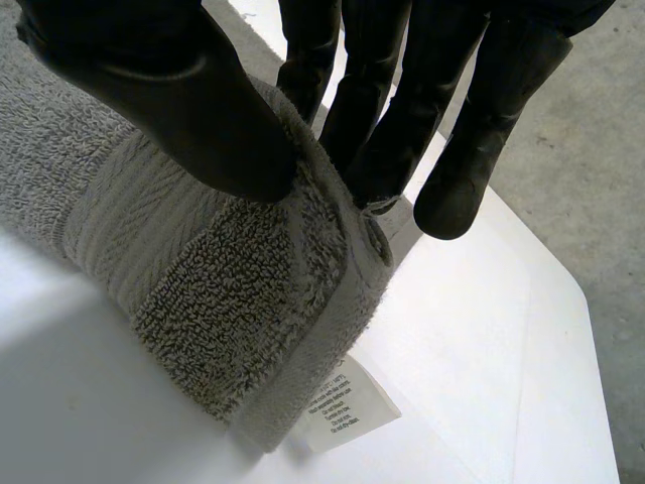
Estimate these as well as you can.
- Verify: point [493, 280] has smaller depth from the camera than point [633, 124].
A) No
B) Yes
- B) Yes
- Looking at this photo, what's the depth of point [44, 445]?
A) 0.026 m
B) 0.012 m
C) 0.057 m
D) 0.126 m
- D) 0.126 m
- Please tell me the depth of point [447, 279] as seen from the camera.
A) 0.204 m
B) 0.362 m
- B) 0.362 m
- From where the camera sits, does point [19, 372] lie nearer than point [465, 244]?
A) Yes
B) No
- A) Yes
